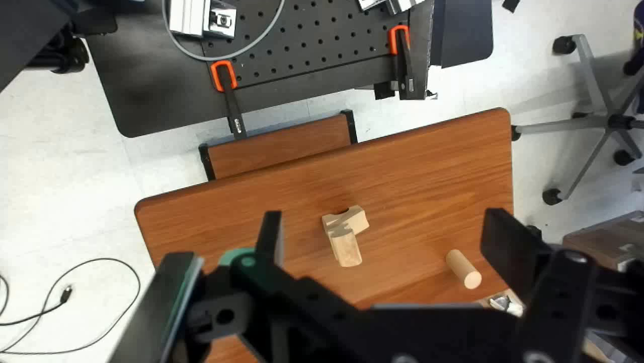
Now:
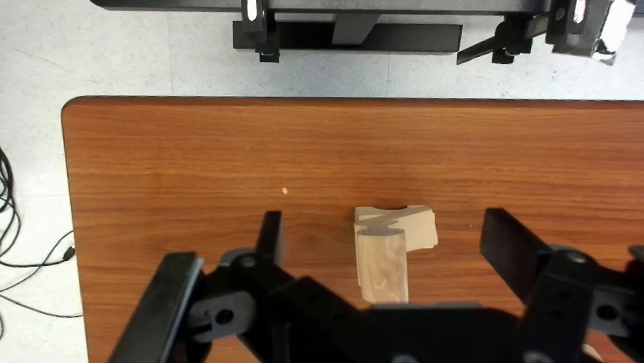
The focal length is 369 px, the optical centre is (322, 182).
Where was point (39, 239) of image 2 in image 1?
[31, 292]
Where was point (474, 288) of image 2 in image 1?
[394, 239]
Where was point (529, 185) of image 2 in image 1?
[409, 178]
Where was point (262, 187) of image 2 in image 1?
hidden
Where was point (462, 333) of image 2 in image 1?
on the gripper
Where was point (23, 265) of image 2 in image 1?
[22, 320]
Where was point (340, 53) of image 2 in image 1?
hidden
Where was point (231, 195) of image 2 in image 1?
[250, 230]
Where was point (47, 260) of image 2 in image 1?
[45, 308]
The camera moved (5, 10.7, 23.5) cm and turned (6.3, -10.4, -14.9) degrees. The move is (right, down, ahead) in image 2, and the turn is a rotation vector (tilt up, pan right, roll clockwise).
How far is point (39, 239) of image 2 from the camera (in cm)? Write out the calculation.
Match in image 1: (31, 292)
Lens distortion: small
With the camera's turn undone = (31, 292) rotated by (-6.3, 10.4, 14.9) degrees = (100, 257)
Disparity in x = 100 - 39 = 61 px
Pixels from centre = 100 - 322 = -222 px
Depth = (focal length * move right - pixels from centre * move ahead) / disparity = (369 * 5 - (-222) * 23.5) / 61 = (1845 - (-5217)) / 61 = 7062 / 61 = 115.8 cm
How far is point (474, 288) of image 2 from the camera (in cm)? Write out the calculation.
Match in image 1: (394, 239)
Lens distortion: small
With the camera's turn undone = (394, 239) rotated by (-6.3, 10.4, 14.9) degrees = (445, 312)
Disparity in x = 445 - 474 = -29 px
Pixels from centre = 445 - 322 = 123 px
Depth = (focal length * move right - pixels from centre * move ahead) / disparity = (369 * 5 - 123 * 23.5) / (-29) = (1845 - 2890.5) / (-29) = -1045.5 / (-29) = 36.1 cm
